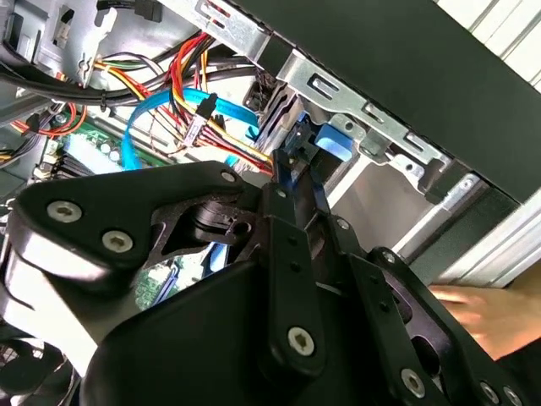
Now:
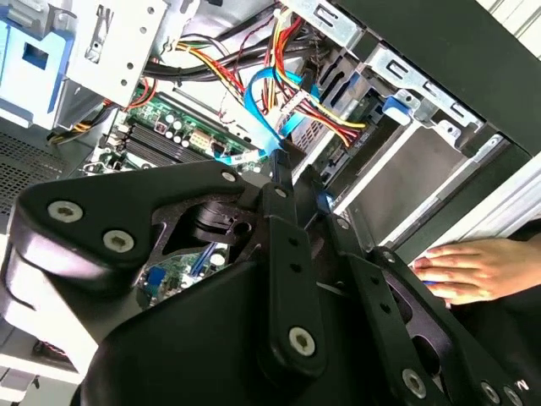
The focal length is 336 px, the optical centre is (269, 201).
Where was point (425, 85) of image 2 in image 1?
[365, 108]
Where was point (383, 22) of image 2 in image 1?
[292, 20]
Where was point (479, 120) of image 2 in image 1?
[445, 155]
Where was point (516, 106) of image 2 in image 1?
[491, 137]
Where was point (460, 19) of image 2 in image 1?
[400, 16]
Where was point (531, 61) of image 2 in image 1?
[506, 76]
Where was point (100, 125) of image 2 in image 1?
[27, 155]
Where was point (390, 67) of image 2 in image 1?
[312, 83]
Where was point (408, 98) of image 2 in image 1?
[349, 125]
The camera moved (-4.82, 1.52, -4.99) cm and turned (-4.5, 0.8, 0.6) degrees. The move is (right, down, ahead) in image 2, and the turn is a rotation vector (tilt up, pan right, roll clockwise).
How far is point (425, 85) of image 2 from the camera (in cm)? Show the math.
In image 1: (365, 108)
Lens distortion: small
With the camera's turn undone = (365, 108) rotated by (4.5, -0.8, -0.6) degrees = (361, 78)
Shift in x = 361 - 425 = -64 px
Pixels from centre = 361 - 269 = 92 px
Depth = (focal length * move right - pixels from centre * move ahead) / shift = (336 * (-4.82) - 92 * (-4.99)) / (-64) = (-1619.52 - (-459.08)) / (-64) = -1160.44 / (-64) = 18.1 cm
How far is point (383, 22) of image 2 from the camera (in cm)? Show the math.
In image 1: (292, 20)
Lens distortion: small
With the camera's turn undone = (292, 20) rotated by (4.5, -0.8, -0.6) degrees = (286, -16)
Shift in x = 286 - 383 = -97 px
Pixels from centre = 286 - 269 = 17 px
Depth = (focal length * move right - pixels from centre * move ahead) / shift = (336 * (-4.82) - 17 * (-4.99)) / (-97) = (-1619.52 - (-84.83)) / (-97) = -1534.69 / (-97) = 15.8 cm
